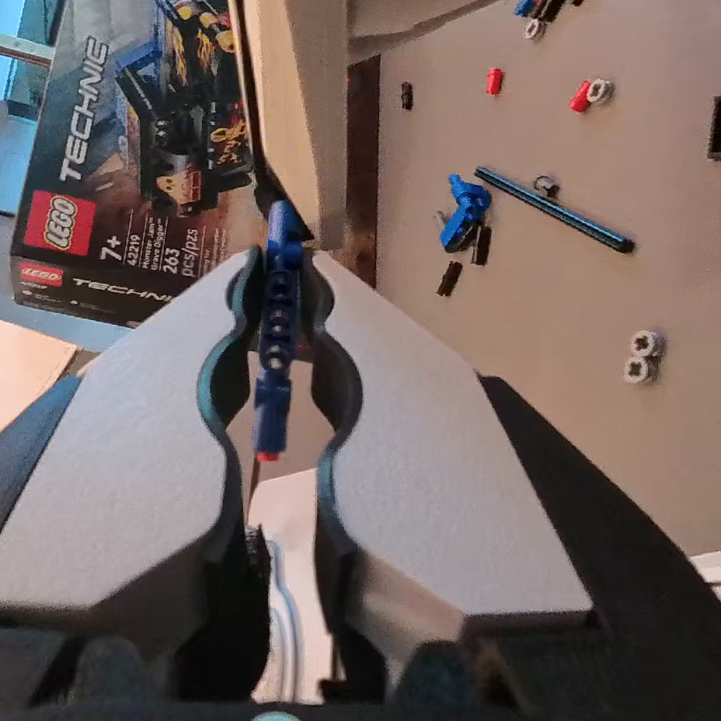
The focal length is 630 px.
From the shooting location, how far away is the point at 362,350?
0.333 ft

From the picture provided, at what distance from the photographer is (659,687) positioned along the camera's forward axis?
0.064 metres

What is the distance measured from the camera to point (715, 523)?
165 mm

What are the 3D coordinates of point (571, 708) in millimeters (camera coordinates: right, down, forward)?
(18, 30, 61)

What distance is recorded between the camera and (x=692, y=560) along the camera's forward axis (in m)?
0.166

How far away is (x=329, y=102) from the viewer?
0.118 meters

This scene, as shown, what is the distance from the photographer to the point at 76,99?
11.72 inches

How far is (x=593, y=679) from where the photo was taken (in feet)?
0.208

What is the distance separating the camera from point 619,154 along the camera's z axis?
0.206m

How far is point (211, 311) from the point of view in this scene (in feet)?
0.349
